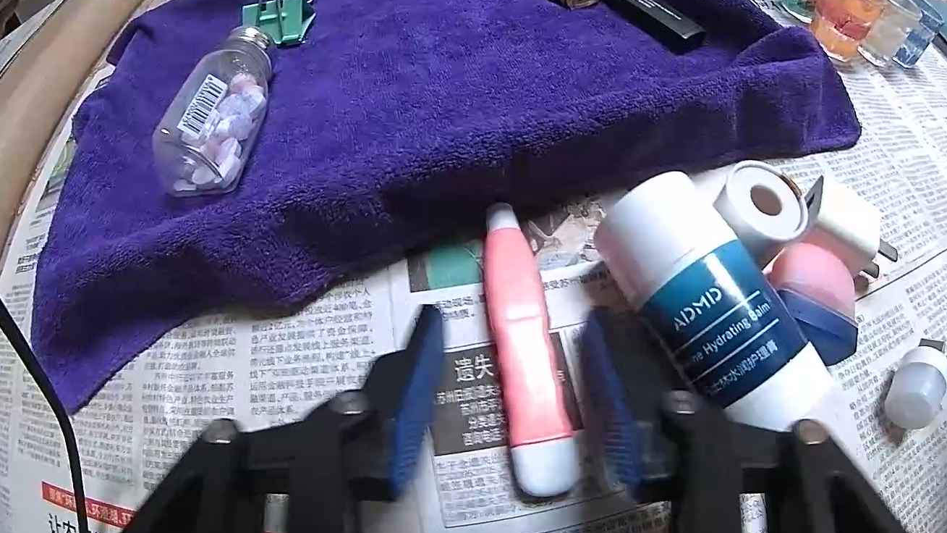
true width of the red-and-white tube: 14 mm
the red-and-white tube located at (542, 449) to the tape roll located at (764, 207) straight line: 95 mm
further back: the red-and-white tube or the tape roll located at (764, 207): the tape roll
